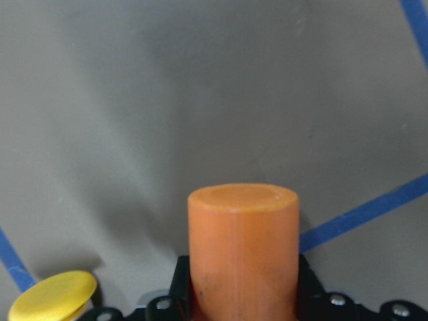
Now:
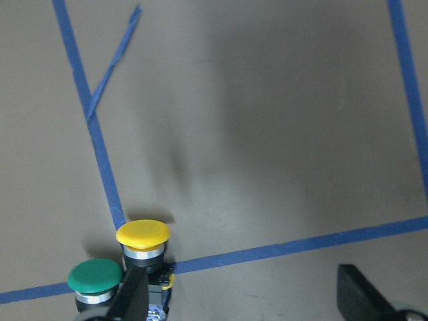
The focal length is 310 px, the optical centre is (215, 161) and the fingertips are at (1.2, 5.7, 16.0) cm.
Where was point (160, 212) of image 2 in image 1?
[81, 258]
